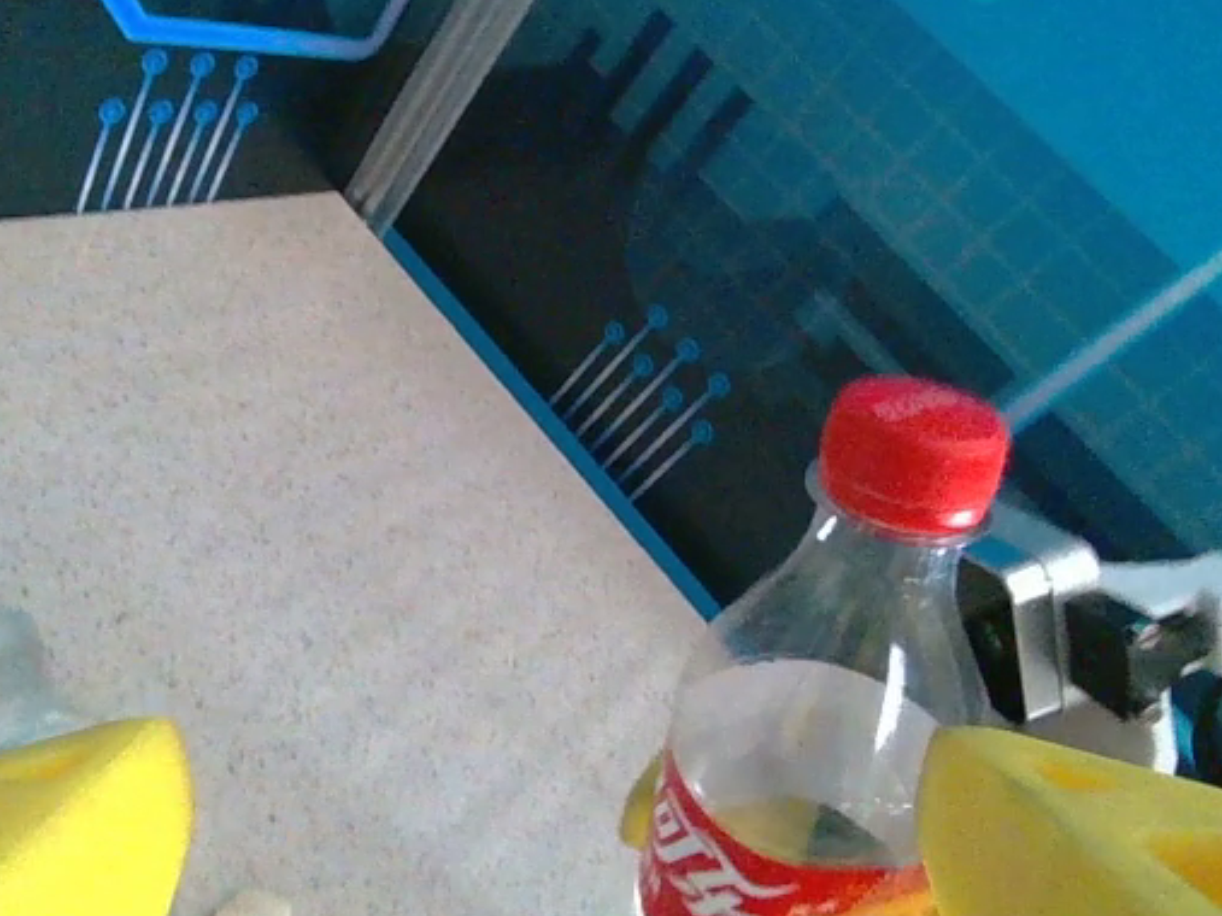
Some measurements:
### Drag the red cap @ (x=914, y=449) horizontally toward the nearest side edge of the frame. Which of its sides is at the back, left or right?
Left

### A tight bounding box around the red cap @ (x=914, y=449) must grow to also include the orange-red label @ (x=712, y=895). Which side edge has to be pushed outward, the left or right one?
Left

